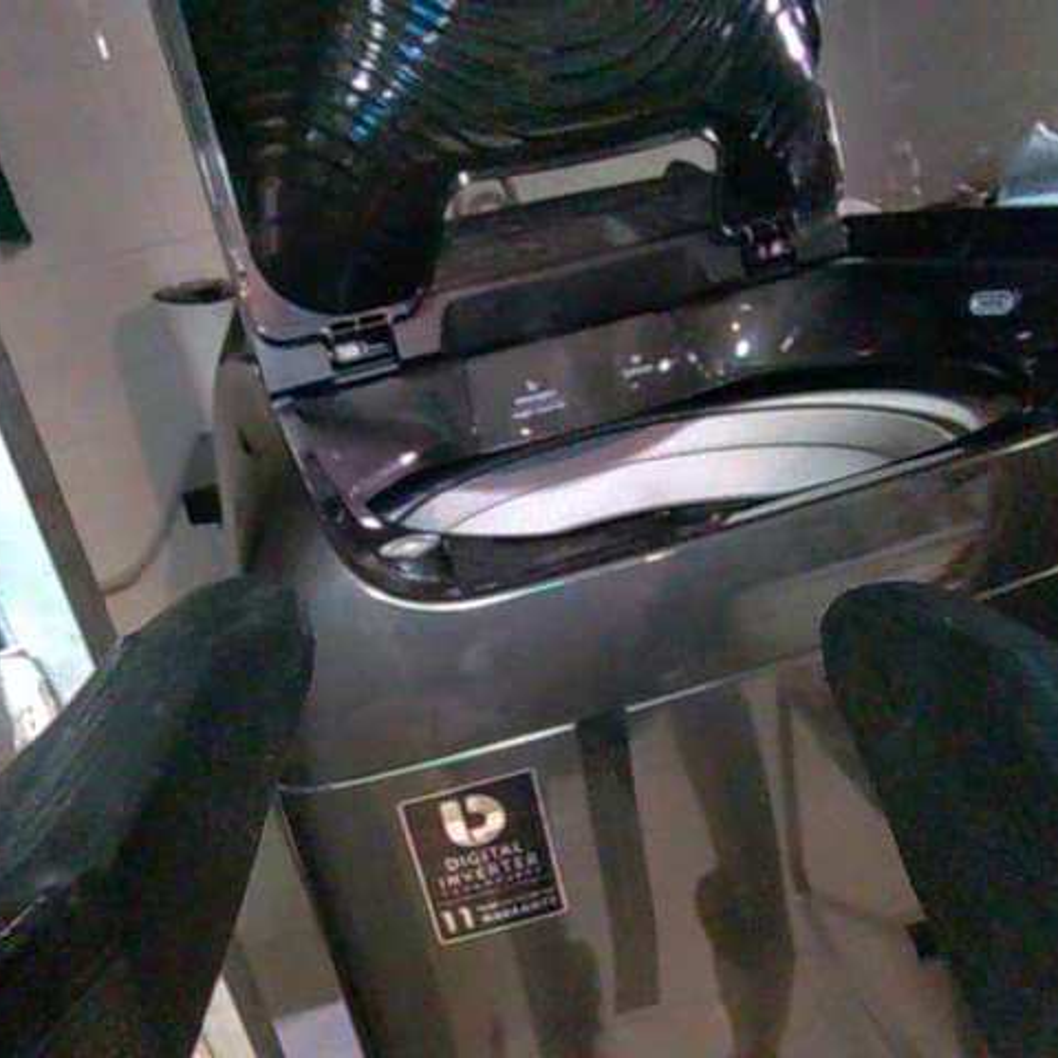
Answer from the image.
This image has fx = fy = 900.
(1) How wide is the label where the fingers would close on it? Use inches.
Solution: Approx. 1.9 in.
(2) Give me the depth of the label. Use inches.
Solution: Approx. 13.1 in.
